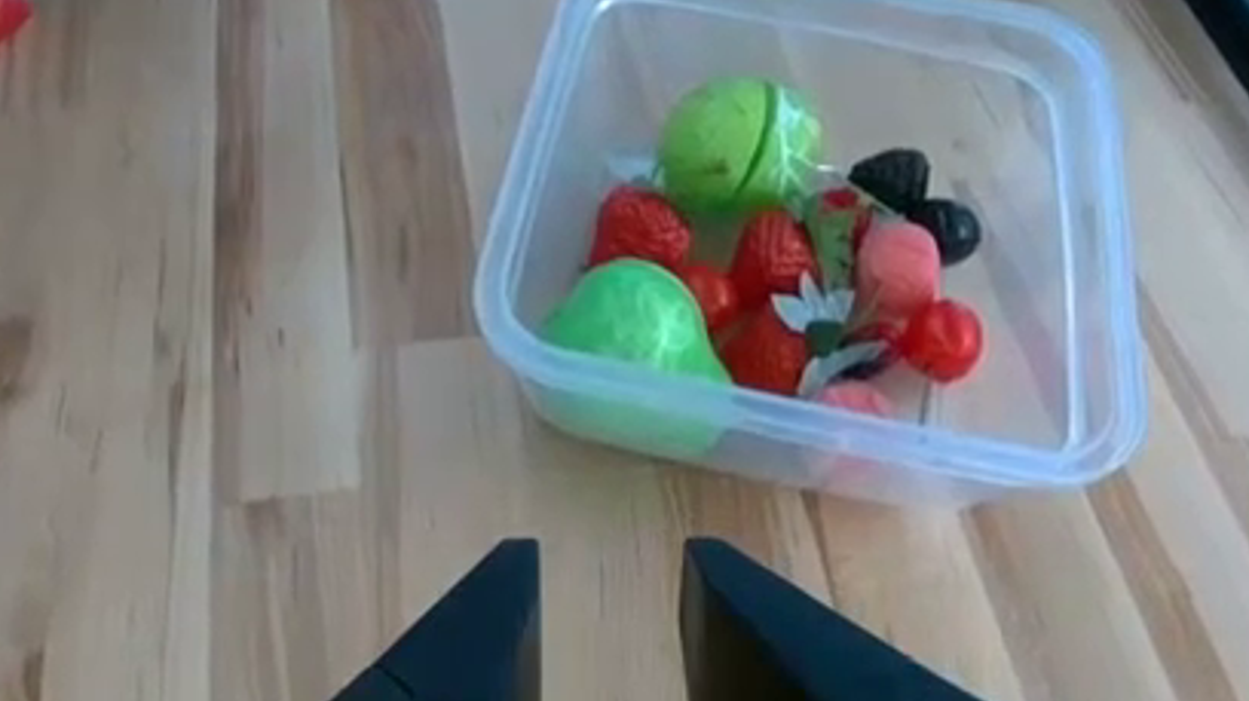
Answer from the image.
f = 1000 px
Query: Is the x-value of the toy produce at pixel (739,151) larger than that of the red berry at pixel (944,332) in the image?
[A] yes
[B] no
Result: B
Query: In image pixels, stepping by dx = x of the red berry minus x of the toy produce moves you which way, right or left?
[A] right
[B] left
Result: A
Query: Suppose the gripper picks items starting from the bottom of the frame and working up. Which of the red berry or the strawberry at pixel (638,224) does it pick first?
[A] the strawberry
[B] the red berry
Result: B
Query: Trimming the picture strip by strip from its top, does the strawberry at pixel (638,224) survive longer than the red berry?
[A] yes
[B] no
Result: B
